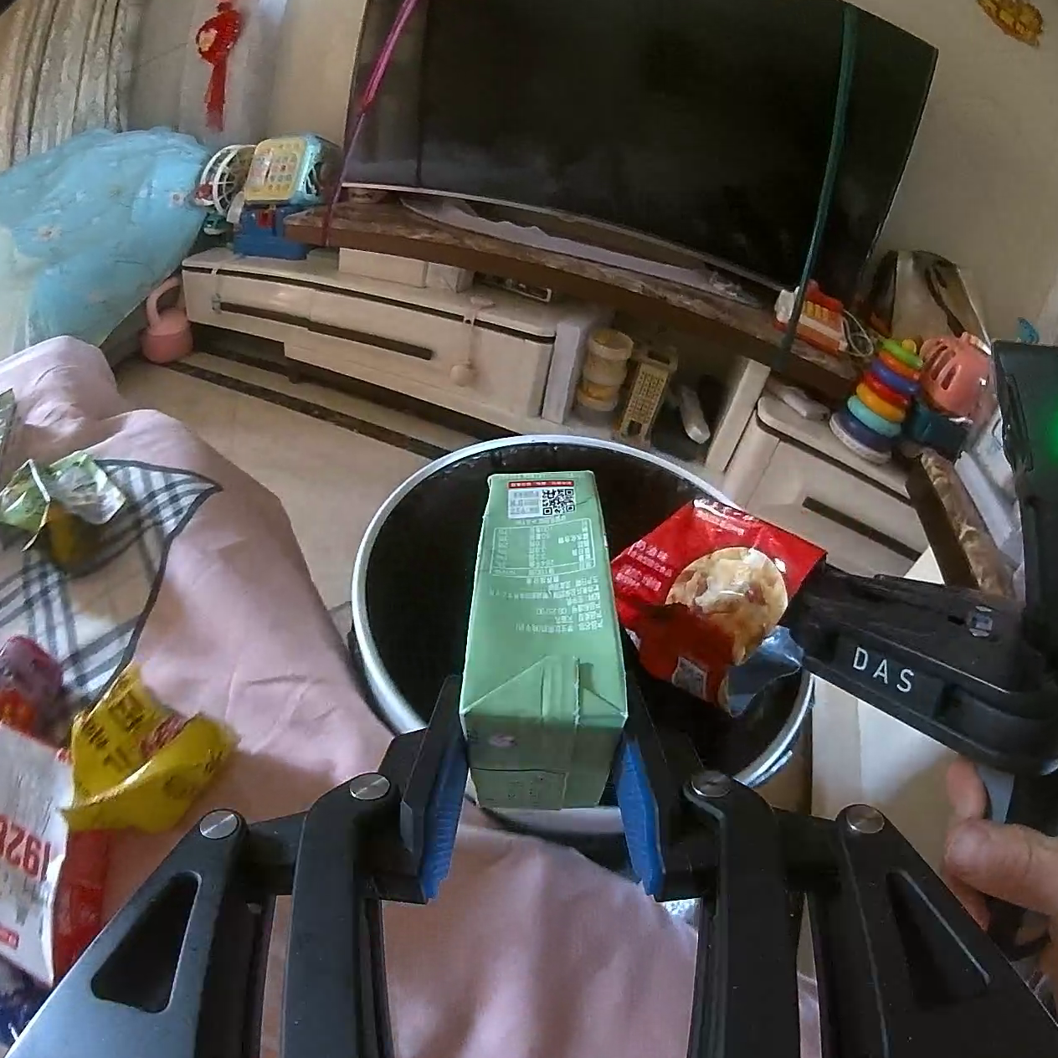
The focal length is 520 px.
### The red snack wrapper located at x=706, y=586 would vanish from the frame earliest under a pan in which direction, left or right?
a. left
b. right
a

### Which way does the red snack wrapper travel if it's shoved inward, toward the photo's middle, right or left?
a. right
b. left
b

